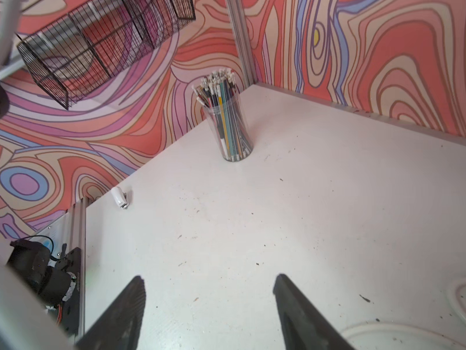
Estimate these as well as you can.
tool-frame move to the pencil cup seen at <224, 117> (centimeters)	3.1 right, 0.4 up, 36.2 forward
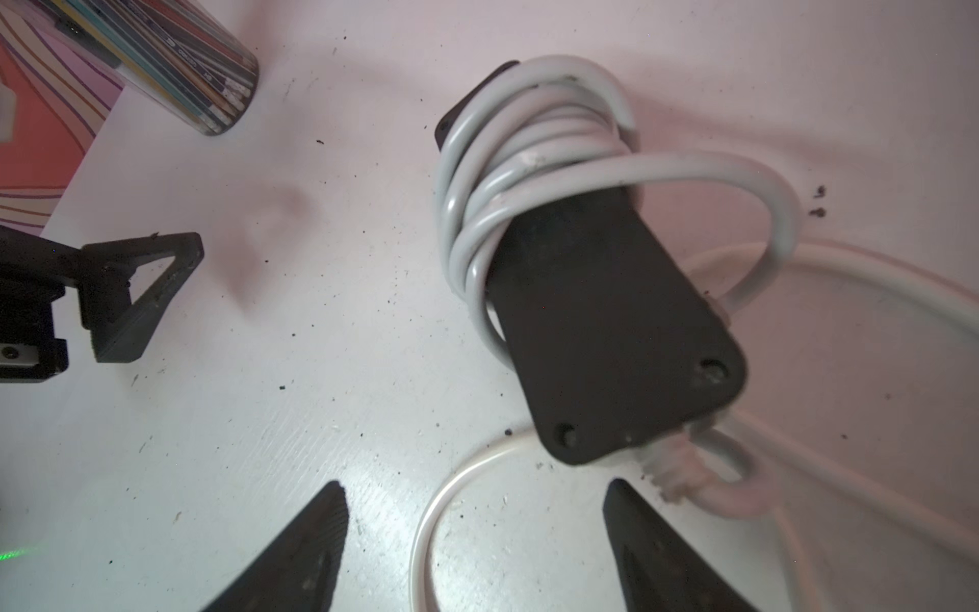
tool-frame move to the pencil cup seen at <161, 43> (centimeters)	23.3 left, 13.7 up, 24.3 forward
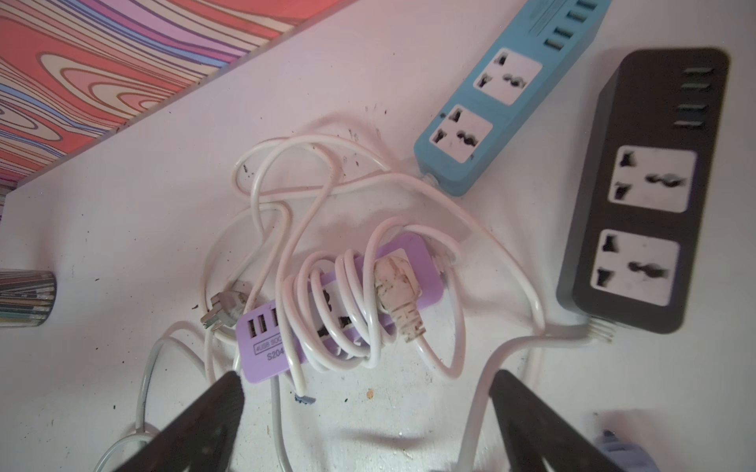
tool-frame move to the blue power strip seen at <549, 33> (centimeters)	14.0 right, 12.7 up, 18.4 forward
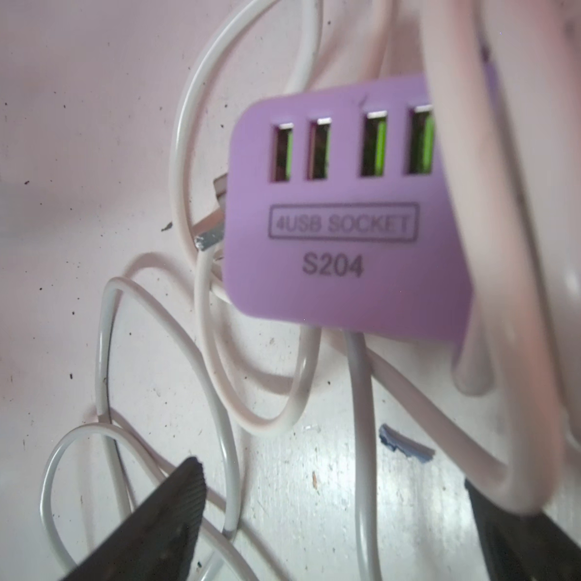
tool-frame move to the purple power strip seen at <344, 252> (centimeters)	0.2 right, 6.3 up, 0.5 forward
